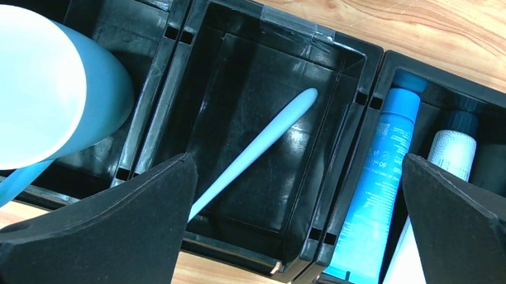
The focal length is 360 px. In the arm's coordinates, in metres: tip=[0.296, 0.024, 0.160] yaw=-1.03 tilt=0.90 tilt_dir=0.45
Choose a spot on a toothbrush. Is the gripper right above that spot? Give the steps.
Toothbrush: at (299, 106)
Where the gripper would land: (276, 146)
Offset right in the image ≈ 0.019 m
Offset up in the image ≈ 0.031 m
Image right, in the arm's axes = (cos(yaw), sin(yaw)) = (cos(-1.03), sin(-1.03)) = (0.515, -0.857)
Image up, in the arm's axes = (-sin(yaw), cos(yaw)) = (0.857, 0.515)
Move = offset right × image right + offset up × image up = 0.019 × (0.515, -0.857) + 0.031 × (0.857, 0.515) = (0.036, 0.000) m
Goal = tip + move = (0.296, 0.024) + (0.036, 0.000) = (0.332, 0.024) m
Distance to move = √(0.036² + 0.000²) = 0.036 m
Lined up (within 0.02 m)? 0.036 ≥ 0.02, so no
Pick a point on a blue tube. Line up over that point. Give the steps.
Blue tube: at (358, 255)
Where the gripper would land: (276, 146)
Offset right in the image ≈ 0.058 m
Offset up in the image ≈ -0.079 m
Image right, in the arm's axes = (cos(yaw), sin(yaw)) = (cos(-1.03), sin(-1.03)) = (0.515, -0.857)
Image up, in the arm's axes = (-sin(yaw), cos(yaw)) = (0.857, 0.515)
Move = offset right × image right + offset up × image up = 0.058 × (0.515, -0.857) + (-0.079) × (0.857, 0.515) = (-0.038, -0.090) m
Goal = tip + move = (0.296, 0.024) + (-0.038, -0.090) = (0.258, -0.066) m
Distance to move = √((-0.038)² + (-0.090)²) = 0.098 m
Already lined up (within 0.02 m)? 0.098 ≥ 0.02, so no
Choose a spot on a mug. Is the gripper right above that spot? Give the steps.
Mug: at (44, 87)
Where the gripper would land: (276, 146)
Offset right in the image ≈ -0.124 m
Offset up in the image ≈ 0.036 m
Image right, in the arm's axes = (cos(yaw), sin(yaw)) = (cos(-1.03), sin(-1.03)) = (0.515, -0.857)
Image up, in the arm's axes = (-sin(yaw), cos(yaw)) = (0.857, 0.515)
Move = offset right × image right + offset up × image up = -0.124 × (0.515, -0.857) + 0.036 × (0.857, 0.515) = (-0.033, 0.125) m
Goal = tip + move = (0.296, 0.024) + (-0.033, 0.125) = (0.263, 0.149) m
Distance to move = √((-0.033)² + 0.125²) = 0.129 m
Lined up (within 0.02 m)? 0.129 ≥ 0.02, so no
